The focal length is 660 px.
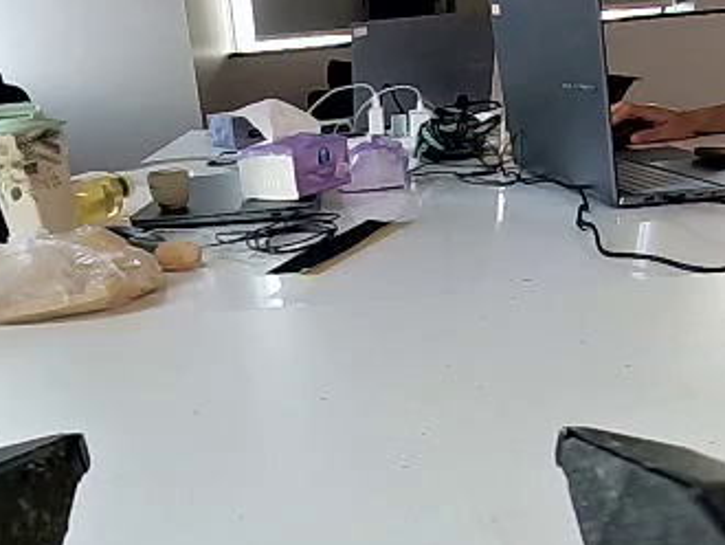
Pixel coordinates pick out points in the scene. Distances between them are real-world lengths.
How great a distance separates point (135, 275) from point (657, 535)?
56.8 cm

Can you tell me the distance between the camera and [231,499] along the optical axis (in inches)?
11.59

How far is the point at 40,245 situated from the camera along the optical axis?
1.931 ft

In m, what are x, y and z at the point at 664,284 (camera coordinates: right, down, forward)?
(0.231, 0.013, 0.545)

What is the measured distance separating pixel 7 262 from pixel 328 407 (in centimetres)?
35.5

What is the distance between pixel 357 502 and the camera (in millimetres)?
292

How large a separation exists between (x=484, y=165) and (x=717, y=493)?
1.118 m

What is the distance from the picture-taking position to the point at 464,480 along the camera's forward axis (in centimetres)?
30.6

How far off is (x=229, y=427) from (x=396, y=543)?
137 millimetres

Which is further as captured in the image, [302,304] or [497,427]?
[302,304]

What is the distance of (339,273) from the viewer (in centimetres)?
64.4

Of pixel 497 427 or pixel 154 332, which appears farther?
pixel 154 332

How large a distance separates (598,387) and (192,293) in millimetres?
373

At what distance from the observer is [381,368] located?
431mm

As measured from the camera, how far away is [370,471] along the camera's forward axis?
1.039 feet

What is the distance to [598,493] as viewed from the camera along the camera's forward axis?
0.085m

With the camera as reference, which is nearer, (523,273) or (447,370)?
(447,370)

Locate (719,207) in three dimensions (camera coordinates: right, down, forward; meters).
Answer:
(0.387, -0.064, 0.799)

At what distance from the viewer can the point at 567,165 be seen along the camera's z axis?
861mm

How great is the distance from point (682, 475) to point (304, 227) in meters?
0.750

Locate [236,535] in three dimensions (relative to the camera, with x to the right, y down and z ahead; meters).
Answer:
(-0.054, 0.113, 0.270)
